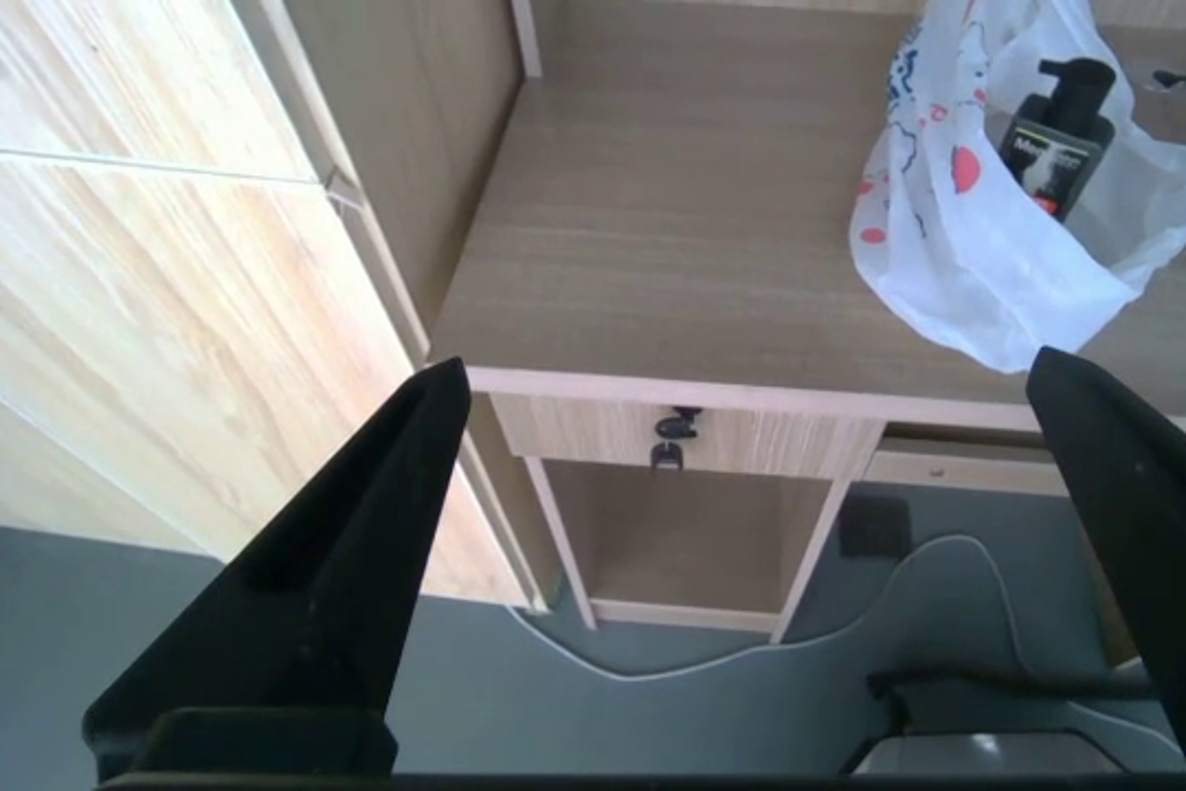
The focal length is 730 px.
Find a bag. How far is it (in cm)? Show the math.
Pixel: (1009, 187)
Edges: (877, 294), (1120, 68)
Span in the image = √((1120 - 877)² + (294 - 68)²) = 332 px
Physical span ≈ 20.1 cm
Distance from the camera = focal length · physical span / span in the image = 730 · 20.1 / 332 = 44.2 cm
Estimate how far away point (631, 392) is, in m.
0.48
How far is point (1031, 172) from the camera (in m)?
0.49
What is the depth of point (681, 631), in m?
1.10
